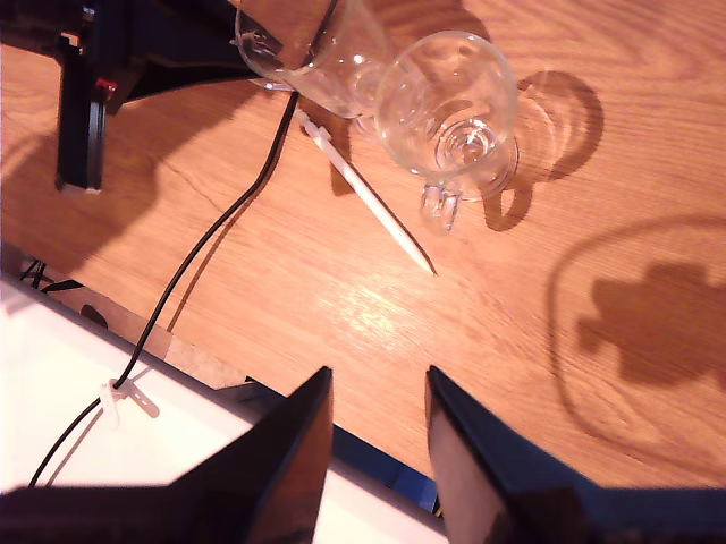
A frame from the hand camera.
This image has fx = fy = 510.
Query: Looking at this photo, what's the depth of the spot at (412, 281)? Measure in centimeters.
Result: The depth is 34.4 centimeters.
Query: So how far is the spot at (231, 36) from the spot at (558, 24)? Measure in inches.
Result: They're about 7.7 inches apart.
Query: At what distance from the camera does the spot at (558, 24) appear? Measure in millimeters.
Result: The depth is 317 millimeters.
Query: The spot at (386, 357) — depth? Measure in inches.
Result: Roughly 13.8 inches.
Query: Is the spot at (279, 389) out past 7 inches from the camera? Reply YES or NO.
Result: YES.
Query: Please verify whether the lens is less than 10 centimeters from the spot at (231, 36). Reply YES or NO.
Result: NO.
